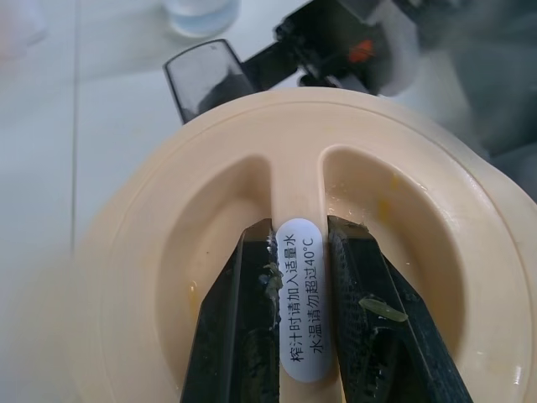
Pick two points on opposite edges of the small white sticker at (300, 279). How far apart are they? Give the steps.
Physical span ~ 4.0 cm
Opposite edges: (297, 218), (307, 382)
Span in the image = sqrt((307 - 297)**2 + (382 - 218)**2) = 164 px
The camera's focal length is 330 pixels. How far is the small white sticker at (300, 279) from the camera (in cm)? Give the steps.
Depth = focal length * physical span / span in the image = 330 * 4.0 / 164 = 8.0 cm
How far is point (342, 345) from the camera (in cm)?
7.0
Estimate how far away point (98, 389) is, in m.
0.09
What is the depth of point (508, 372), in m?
0.08
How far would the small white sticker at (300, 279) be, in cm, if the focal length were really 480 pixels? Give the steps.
Depth = focal length * physical span / span in the image = 480 * 4.0 / 164 = 11.7 cm
